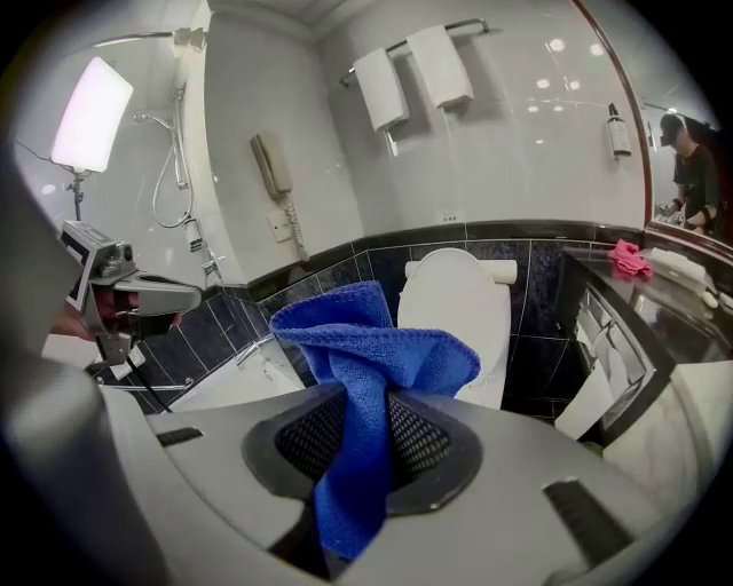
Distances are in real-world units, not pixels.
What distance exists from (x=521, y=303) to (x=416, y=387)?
71.8 centimetres

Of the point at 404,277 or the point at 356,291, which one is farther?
the point at 404,277

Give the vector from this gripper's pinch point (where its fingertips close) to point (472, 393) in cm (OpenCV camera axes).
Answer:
(34.6, 25.5, 36.6)

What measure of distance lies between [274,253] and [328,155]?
1.609 ft

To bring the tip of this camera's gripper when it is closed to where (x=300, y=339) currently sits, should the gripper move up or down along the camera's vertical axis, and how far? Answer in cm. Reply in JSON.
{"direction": "up", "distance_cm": 2.9}

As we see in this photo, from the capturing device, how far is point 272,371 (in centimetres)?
85.1

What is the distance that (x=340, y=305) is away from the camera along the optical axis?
10.2 centimetres

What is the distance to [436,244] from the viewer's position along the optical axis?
25.33 inches

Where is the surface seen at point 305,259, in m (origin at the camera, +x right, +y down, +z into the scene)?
(-0.198, -0.124, 0.521)

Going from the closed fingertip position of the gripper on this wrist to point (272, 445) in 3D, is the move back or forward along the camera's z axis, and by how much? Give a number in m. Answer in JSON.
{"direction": "back", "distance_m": 0.065}

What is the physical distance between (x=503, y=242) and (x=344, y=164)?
2.388ft

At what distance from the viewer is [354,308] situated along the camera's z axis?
0.335 feet

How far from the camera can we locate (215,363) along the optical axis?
2.872 ft

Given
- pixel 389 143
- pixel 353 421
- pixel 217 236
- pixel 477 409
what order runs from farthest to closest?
pixel 389 143, pixel 217 236, pixel 353 421, pixel 477 409

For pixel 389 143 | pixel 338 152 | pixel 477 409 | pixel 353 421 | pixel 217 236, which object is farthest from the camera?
pixel 338 152

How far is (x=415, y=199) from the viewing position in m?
0.607

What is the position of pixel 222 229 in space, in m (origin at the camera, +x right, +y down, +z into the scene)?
(-0.396, -0.189, 0.373)

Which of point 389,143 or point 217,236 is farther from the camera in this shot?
point 389,143

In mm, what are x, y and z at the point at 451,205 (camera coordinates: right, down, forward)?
(301, -335, 544)

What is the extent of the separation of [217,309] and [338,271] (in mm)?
868

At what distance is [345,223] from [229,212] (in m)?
0.452

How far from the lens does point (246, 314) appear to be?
23.91 inches

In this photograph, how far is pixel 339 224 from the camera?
685 millimetres

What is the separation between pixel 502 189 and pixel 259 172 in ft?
2.494

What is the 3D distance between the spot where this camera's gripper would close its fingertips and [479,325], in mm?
483

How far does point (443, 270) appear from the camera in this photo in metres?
0.488

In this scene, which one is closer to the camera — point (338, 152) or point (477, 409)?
point (477, 409)
